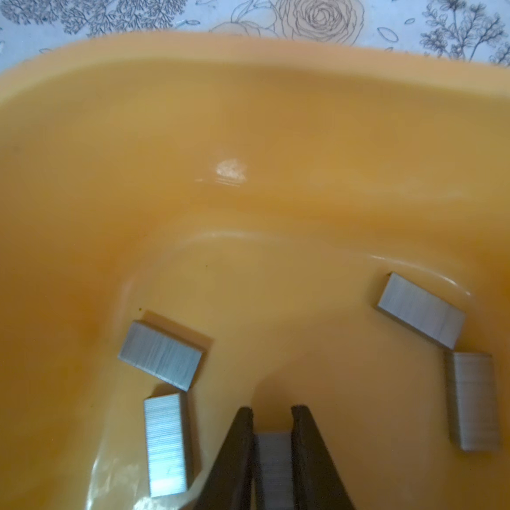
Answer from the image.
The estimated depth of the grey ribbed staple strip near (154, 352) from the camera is 10 centimeters.
